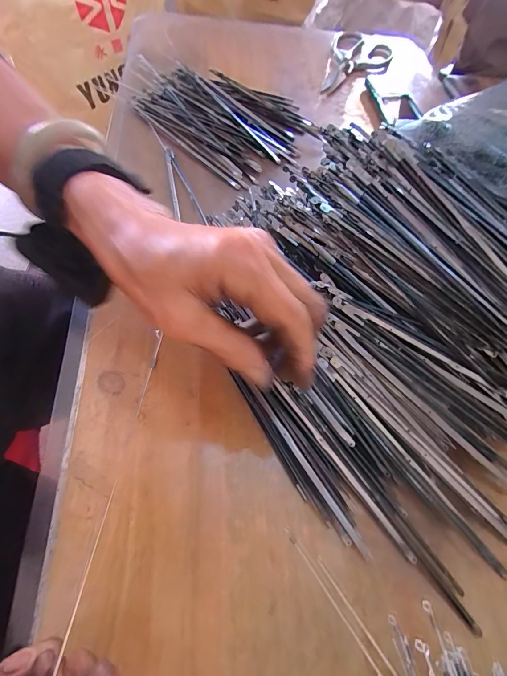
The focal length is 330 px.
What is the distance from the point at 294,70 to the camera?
1.660 ft

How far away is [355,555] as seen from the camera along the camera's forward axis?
21.5cm

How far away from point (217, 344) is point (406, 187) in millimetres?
207

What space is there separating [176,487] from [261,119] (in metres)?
0.437

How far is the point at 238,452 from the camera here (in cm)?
23.6

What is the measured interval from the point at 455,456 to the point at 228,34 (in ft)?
2.223

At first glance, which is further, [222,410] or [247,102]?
[247,102]

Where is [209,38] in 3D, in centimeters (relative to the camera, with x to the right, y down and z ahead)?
(-7.0, -48.0, 53.4)

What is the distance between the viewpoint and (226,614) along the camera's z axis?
0.191m

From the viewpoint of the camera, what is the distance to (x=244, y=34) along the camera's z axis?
536mm

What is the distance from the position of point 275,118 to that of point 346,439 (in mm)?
407

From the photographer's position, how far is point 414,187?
26.2 centimetres

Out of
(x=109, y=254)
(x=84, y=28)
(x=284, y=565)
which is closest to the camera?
(x=109, y=254)

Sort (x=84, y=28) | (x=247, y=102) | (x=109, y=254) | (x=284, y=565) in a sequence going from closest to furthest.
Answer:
(x=109, y=254) → (x=284, y=565) → (x=247, y=102) → (x=84, y=28)

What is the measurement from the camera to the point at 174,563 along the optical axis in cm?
20.2

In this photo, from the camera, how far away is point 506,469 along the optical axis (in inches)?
9.36

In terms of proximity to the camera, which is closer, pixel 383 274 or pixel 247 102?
pixel 383 274

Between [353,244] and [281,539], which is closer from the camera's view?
[281,539]

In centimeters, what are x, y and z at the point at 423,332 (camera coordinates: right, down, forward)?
(12.5, -0.4, 24.5)

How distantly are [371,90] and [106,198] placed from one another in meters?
0.503

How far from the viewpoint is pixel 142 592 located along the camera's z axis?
19.2cm

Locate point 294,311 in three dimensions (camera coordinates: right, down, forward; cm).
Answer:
(2.0, -1.3, 16.1)

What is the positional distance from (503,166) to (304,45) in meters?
0.397
